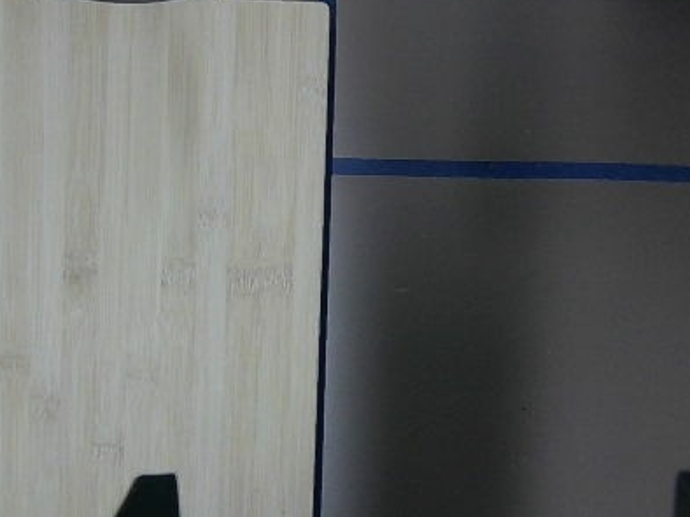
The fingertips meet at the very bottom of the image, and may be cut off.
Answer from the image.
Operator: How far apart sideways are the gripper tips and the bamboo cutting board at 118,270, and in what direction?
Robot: Left 15.3 cm.
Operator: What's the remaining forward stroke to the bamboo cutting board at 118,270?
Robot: 30.9 cm.
